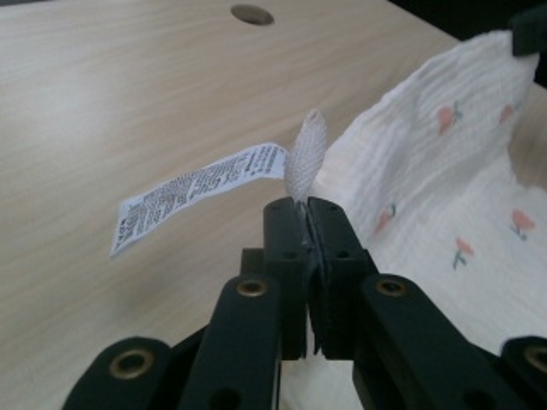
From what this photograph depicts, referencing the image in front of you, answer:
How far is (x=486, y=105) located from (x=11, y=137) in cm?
31.1

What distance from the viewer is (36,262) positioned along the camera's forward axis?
17.7 cm

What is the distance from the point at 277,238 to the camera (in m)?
0.088

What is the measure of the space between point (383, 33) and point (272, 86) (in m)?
0.224

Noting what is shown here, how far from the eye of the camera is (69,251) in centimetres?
18.4

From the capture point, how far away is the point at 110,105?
261 millimetres

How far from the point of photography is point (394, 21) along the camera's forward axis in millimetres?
497

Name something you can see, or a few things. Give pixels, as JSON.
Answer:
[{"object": "white printed care label", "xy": [195, 192]}]

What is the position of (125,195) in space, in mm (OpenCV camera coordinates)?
(-86, -5, 214)

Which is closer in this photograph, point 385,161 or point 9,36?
point 385,161

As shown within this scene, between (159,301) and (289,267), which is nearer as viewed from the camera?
(289,267)

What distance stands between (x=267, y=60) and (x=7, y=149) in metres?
0.230

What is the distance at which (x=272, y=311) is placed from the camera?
0.065m

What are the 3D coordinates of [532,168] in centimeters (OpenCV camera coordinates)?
(23.5, -3.3, 34.0)

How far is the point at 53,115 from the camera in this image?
24.1 centimetres

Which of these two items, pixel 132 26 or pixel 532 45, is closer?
pixel 532 45

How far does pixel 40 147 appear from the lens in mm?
221

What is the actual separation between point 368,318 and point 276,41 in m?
0.367
